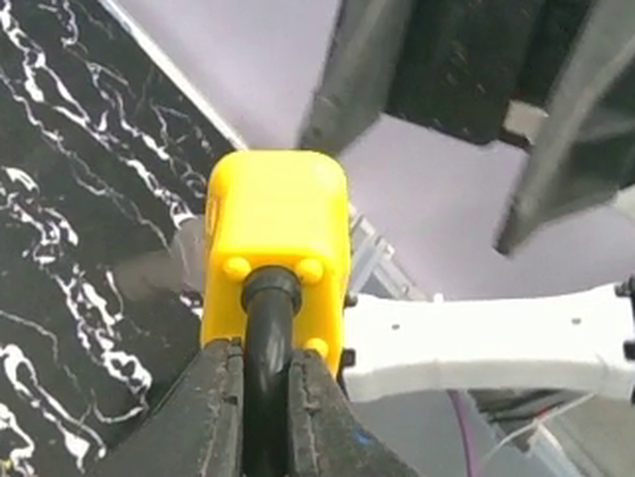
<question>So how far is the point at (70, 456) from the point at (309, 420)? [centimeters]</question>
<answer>about 52.8 centimeters</answer>
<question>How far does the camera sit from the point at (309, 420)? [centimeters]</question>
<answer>about 10.3 centimeters</answer>
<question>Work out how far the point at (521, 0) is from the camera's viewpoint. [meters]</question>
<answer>about 0.259 meters</answer>
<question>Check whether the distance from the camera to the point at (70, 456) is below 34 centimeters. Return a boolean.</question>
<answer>false</answer>
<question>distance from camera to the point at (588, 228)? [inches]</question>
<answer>about 31.8 inches</answer>
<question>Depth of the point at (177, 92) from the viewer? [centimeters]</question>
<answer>about 82.6 centimeters</answer>
